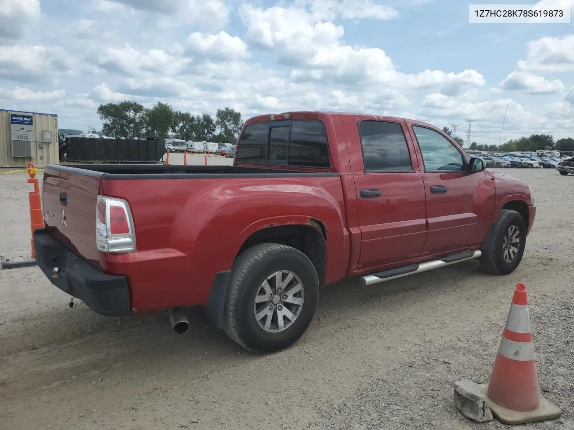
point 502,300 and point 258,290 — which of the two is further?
point 502,300

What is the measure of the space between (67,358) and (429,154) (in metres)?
3.91

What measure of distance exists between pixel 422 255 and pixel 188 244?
272 cm

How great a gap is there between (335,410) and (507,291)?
323 cm

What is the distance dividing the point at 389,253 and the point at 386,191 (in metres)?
0.60

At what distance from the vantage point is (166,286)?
9.43 feet

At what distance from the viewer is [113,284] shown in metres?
2.68

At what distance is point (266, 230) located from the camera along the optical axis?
3410mm

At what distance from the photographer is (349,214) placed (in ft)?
12.6

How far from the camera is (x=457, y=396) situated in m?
2.75

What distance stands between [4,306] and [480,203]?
5.19 meters

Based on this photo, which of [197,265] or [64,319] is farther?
[64,319]

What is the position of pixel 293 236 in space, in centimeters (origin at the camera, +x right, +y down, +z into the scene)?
(6, 19, 384)

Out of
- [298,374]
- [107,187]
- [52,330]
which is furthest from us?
[52,330]

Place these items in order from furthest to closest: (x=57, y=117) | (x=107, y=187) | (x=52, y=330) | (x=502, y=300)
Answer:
1. (x=57, y=117)
2. (x=502, y=300)
3. (x=52, y=330)
4. (x=107, y=187)

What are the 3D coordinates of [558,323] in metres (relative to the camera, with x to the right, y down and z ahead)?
(2.53, 1.01, 4.07)

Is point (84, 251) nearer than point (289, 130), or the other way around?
point (84, 251)

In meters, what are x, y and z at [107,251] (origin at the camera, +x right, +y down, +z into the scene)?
(-1.10, 0.22, 2.68)

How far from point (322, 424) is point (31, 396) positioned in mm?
1895

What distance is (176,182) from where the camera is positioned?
282cm

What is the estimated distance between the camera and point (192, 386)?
3006 millimetres

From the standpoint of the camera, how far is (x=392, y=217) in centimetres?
416

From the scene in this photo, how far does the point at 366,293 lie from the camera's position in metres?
4.89
